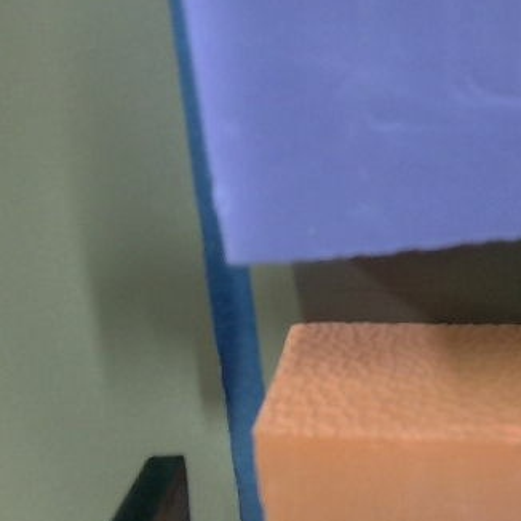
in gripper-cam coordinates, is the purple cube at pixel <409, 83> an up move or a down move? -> Up
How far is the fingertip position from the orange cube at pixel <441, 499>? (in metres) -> 0.041 m
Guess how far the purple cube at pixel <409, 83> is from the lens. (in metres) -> 0.096 m
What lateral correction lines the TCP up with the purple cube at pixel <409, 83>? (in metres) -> Left by 0.004 m
